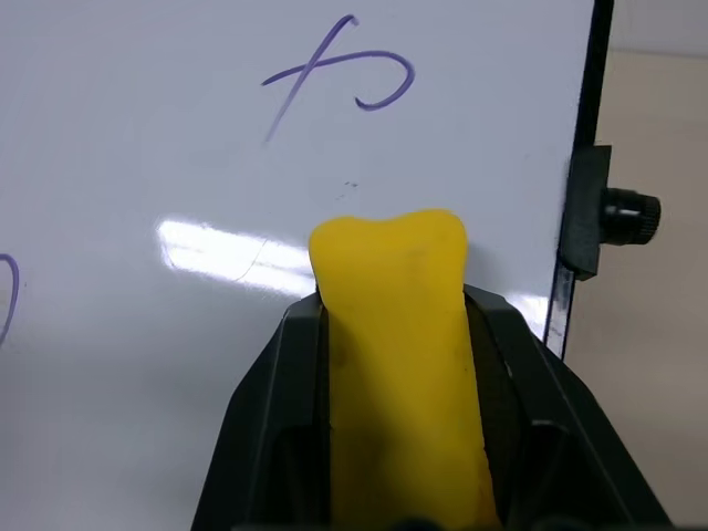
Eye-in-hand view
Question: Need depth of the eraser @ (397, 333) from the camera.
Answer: 3.5 in

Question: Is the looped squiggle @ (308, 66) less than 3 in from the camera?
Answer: No

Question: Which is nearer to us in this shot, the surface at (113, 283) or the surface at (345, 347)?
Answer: The surface at (345, 347)

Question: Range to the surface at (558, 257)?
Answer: 4.4 in

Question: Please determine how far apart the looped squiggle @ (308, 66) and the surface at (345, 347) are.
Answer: 3.7 in

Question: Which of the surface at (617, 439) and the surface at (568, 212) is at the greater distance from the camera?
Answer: The surface at (568, 212)

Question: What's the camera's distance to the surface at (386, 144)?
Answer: 5.0 in

